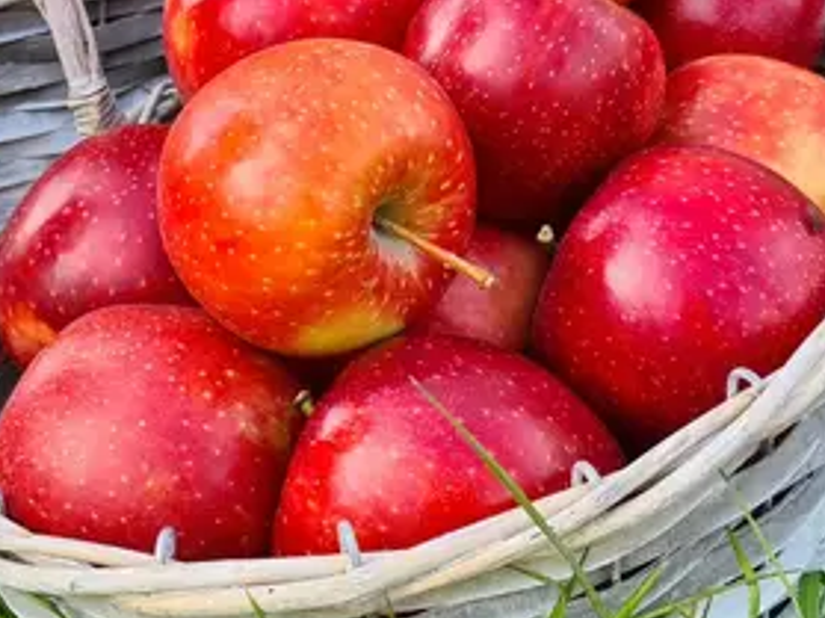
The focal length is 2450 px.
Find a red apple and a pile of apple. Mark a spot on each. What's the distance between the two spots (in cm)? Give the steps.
Red apple: pixel (427, 447), depth ≈ 56.5 cm
Pile of apple: pixel (433, 202), depth ≈ 59.5 cm
Gap in the image plane ≈ 5.6 cm
Depth gap = 59.5 - 56.5 = 3.0 cm
Straight-line distance = √(gap in the image plane² + depth gap²) = √(5.6² + 3.0²) = 6.4 cm
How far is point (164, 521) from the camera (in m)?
0.579
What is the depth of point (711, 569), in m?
0.581
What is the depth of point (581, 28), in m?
0.632
